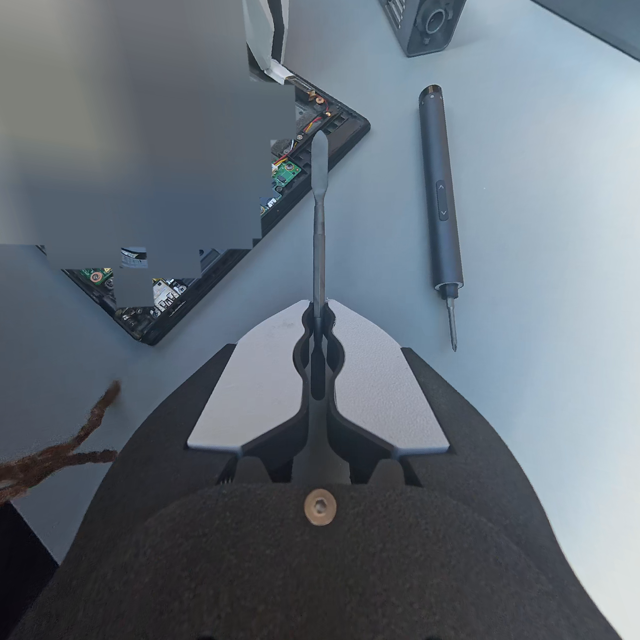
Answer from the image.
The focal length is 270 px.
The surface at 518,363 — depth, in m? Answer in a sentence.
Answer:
The range from the camera to the surface at 518,363 is 0.160 m.
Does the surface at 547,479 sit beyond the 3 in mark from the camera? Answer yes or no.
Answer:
yes
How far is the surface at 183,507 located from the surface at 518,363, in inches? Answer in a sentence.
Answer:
The surface at 183,507 and the surface at 518,363 sit about 7.1 in from each other.
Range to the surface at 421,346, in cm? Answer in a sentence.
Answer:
The surface at 421,346 is at a depth of 16.3 cm.
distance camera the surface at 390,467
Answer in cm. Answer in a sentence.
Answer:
From the viewpoint of this photo, the surface at 390,467 is 5.9 cm away.
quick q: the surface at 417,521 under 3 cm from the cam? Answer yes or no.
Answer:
no
